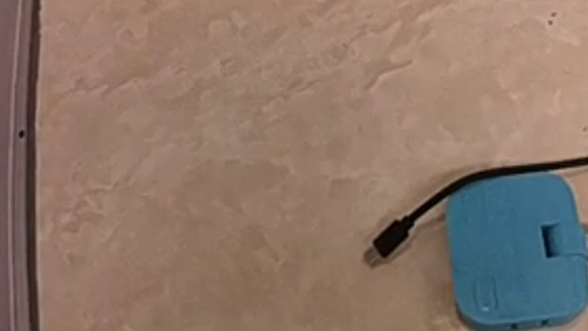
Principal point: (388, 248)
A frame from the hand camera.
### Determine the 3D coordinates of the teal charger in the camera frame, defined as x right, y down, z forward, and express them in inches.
[2.1, 0.1, 11.9]

